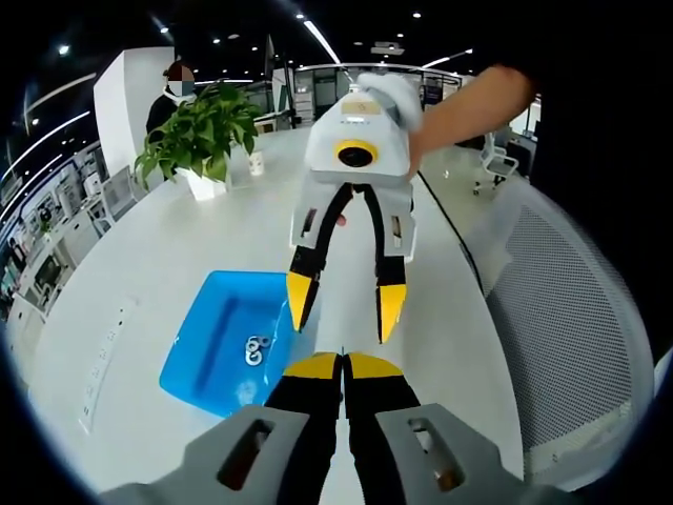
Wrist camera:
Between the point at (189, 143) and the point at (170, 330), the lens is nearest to the point at (170, 330).
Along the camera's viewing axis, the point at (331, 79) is 452.9 cm out.
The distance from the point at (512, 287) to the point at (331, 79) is 631.3 cm.
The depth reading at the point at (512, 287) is 24.5 cm.
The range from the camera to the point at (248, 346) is 22.2 cm.
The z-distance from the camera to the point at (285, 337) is 21.5 cm.
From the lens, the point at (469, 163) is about 323.0 cm away.
